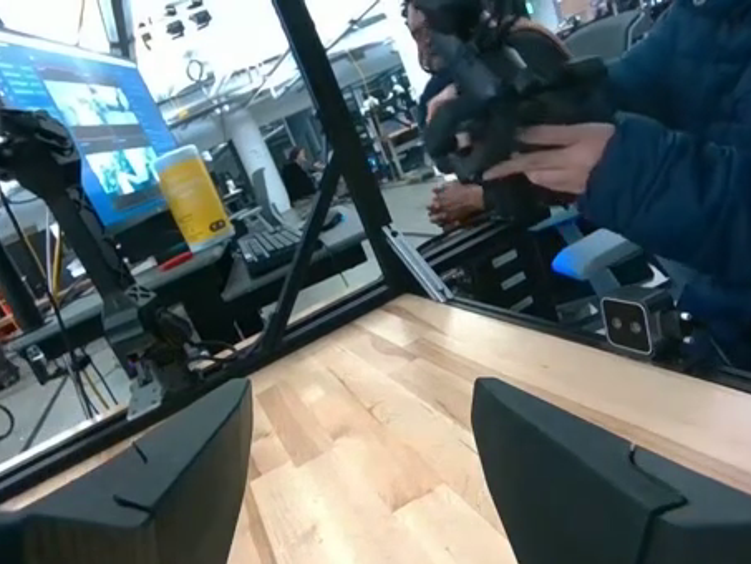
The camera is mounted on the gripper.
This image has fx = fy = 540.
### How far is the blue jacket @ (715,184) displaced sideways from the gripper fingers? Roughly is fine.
Right: 280 millimetres.

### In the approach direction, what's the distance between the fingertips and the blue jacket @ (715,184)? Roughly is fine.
About 298 millimetres.

